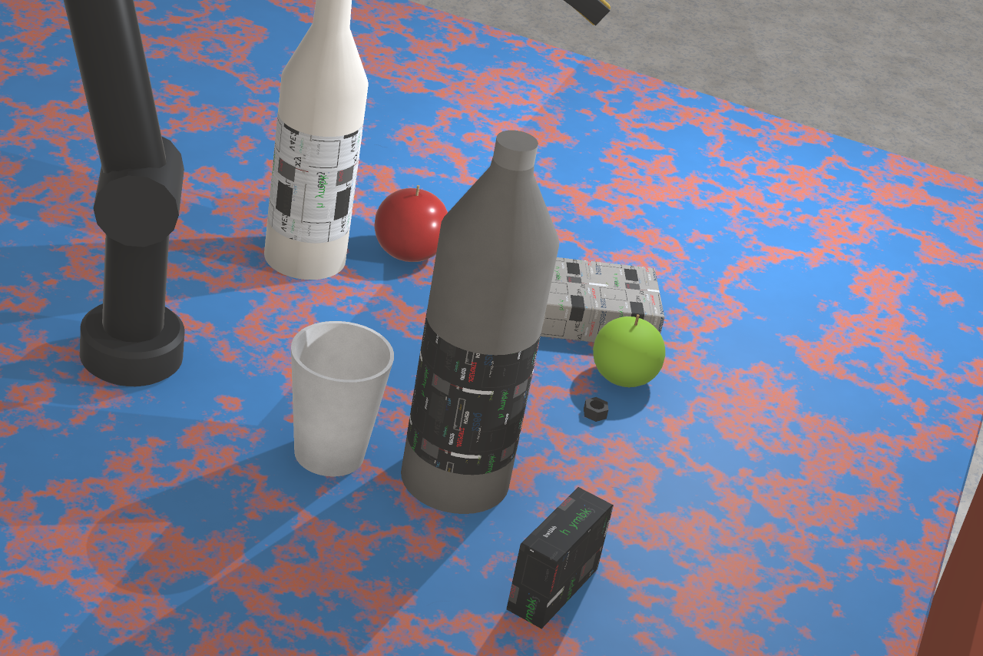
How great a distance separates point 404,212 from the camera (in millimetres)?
1655

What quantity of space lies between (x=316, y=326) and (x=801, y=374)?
484 mm

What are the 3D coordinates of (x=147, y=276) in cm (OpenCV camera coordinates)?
(-27.5, -4.1, 143.6)

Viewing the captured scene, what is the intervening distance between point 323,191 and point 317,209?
1.9cm

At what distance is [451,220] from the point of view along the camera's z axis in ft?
4.263

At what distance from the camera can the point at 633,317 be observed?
1.575 meters

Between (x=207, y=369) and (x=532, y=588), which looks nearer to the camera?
(x=532, y=588)

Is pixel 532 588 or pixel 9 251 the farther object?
pixel 9 251

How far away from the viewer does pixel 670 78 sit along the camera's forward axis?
3846mm

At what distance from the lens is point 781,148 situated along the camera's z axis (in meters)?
2.004

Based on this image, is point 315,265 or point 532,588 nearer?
point 532,588

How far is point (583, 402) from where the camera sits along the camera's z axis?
1556mm

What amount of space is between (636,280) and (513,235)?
0.404 m

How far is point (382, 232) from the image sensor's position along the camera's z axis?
1.666 m

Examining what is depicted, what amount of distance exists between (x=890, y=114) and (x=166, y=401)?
8.868ft

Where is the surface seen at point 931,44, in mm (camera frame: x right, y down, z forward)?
(1031, -665, 4213)

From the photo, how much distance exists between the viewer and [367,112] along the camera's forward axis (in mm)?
1925

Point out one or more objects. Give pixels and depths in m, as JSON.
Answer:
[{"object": "nut", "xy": [596, 409], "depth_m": 1.533}, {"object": "cup", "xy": [335, 403], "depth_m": 1.370}]
